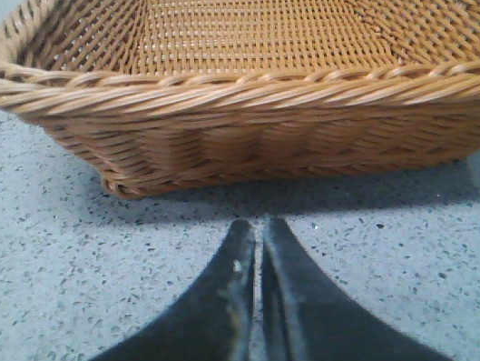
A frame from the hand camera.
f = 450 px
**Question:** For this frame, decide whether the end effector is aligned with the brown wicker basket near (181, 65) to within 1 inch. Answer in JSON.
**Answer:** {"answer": false}

